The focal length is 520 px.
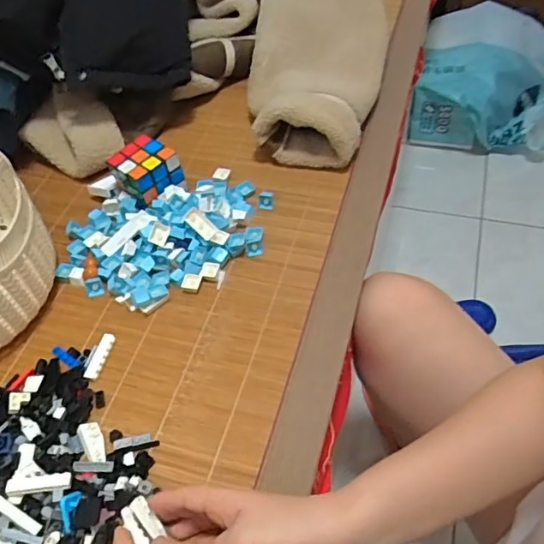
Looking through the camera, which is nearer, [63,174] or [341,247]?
[341,247]

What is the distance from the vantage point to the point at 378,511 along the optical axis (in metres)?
0.333

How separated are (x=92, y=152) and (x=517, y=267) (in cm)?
88.5

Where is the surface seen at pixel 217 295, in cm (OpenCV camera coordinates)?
(-5.7, 2.5, 55.4)

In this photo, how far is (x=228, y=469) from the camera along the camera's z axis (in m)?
0.445

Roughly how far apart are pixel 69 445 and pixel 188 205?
0.279m

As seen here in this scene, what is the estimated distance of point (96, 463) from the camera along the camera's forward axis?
1.459 ft

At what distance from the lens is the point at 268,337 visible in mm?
518

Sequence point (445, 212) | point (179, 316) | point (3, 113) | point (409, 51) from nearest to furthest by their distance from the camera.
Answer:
point (179, 316), point (3, 113), point (409, 51), point (445, 212)

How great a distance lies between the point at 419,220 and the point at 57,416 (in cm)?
93.7

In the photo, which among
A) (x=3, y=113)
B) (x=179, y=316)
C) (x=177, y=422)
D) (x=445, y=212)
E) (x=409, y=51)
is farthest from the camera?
(x=445, y=212)

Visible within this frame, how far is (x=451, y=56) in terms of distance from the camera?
126.2 centimetres

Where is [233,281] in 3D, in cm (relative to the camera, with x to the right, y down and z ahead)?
(-4.1, 1.0, 56.4)

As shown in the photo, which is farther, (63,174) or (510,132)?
(510,132)

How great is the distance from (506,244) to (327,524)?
986mm

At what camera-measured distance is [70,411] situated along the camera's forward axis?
0.478 metres

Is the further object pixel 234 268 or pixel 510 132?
pixel 510 132

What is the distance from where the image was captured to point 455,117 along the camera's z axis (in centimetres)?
125.5

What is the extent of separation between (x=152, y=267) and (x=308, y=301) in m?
0.175

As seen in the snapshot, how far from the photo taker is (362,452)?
44.18 inches

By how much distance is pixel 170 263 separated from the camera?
1.913 ft

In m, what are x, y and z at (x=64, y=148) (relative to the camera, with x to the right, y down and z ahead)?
(-0.266, -0.158, 0.693)

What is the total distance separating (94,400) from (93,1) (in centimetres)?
46.1
